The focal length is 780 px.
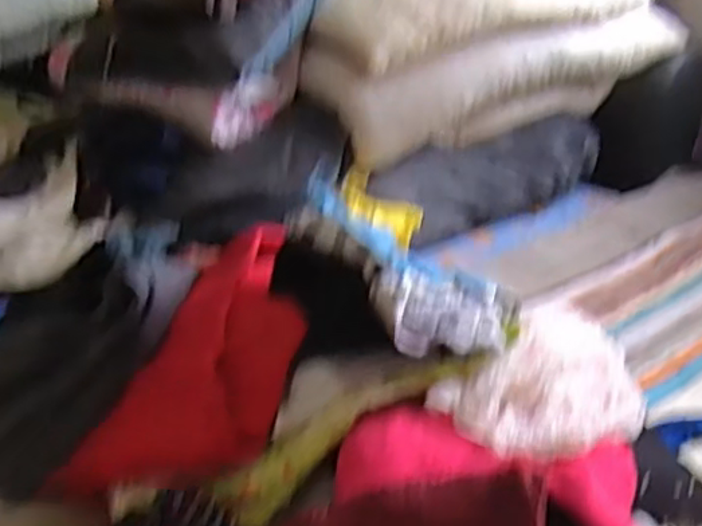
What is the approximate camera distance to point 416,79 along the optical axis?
1342 mm

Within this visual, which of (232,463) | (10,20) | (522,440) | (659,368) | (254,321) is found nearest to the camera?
(522,440)

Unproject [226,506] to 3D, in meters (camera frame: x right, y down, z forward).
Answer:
(-0.115, 0.232, 0.757)

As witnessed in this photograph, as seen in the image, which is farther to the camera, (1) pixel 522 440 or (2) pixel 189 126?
(2) pixel 189 126

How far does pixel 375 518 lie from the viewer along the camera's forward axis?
0.63 meters

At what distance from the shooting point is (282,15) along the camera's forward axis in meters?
1.32

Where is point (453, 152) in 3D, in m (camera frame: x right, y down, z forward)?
(0.198, -0.209, 1.481)

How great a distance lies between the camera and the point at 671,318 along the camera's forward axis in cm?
114.1

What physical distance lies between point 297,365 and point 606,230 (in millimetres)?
814

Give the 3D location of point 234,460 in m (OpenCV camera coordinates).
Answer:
(-0.111, 0.195, 0.783)

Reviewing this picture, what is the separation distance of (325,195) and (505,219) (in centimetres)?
71.4

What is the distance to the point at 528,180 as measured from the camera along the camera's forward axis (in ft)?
4.85

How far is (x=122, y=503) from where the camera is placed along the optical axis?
0.82 m

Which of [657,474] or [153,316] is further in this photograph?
[153,316]

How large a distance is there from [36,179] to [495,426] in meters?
0.88

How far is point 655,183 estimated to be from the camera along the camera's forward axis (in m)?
1.66

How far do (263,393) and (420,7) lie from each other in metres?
0.77

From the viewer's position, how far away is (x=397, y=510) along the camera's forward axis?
2.057ft

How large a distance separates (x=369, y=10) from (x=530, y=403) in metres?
0.81

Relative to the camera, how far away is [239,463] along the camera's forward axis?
2.561ft

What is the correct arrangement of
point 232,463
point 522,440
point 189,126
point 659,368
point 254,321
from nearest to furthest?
point 522,440 < point 232,463 < point 254,321 < point 659,368 < point 189,126

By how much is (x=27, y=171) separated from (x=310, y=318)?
66.9cm

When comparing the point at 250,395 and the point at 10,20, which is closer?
the point at 250,395
